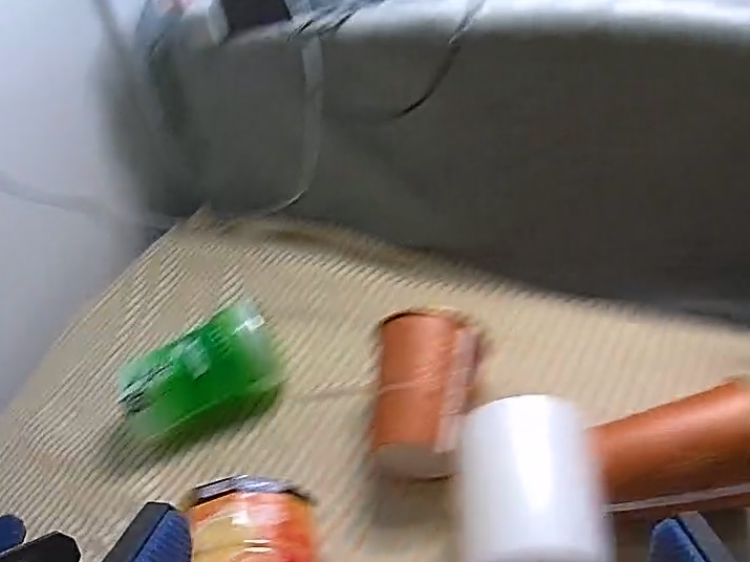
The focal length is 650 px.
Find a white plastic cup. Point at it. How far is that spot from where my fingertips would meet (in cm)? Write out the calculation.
Where the fingertips would meet: pixel (420, 519), depth ≈ 12.9 cm
White plastic cup: pixel (531, 503), depth ≈ 27.6 cm
Forward = object depth − fingertip depth = 27.6 − 12.9 = 14.7 cm
Right of the fingertips ≈ 5.0 cm
Down from the fingertips ≈ 3.5 cm
Straight-line distance = √(forward² + right² + down²) = √(14.7² + 5.0² + 3.5²) = 15.9 cm
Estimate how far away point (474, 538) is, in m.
0.283
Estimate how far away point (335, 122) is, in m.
0.526
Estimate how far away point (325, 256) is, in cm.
56.4
